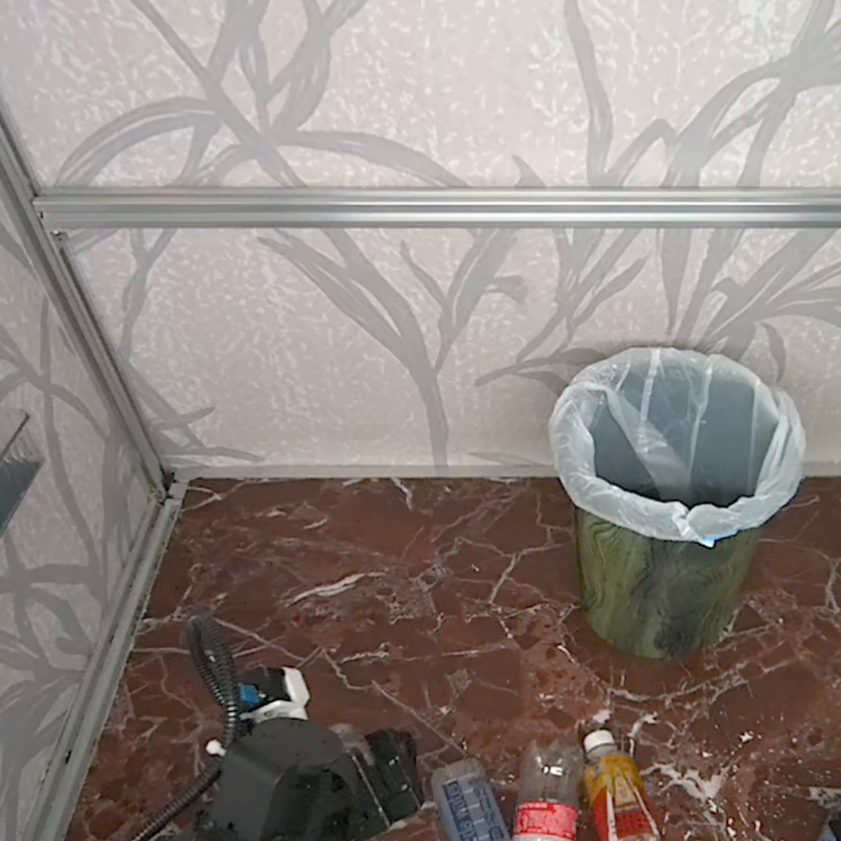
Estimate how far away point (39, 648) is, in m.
1.01
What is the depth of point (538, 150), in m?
0.95
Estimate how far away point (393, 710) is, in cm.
101.3
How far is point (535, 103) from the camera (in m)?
0.91
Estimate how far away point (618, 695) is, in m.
1.02
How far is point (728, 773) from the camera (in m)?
0.96
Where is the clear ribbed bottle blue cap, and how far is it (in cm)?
(478, 823), 86.5 cm
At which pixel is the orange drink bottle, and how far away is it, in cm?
(624, 815), 86.6 cm
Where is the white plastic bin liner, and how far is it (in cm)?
(695, 445), 103.9 cm
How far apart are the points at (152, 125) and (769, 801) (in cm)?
93.3
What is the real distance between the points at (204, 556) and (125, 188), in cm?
43.3
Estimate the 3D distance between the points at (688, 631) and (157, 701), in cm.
59.8
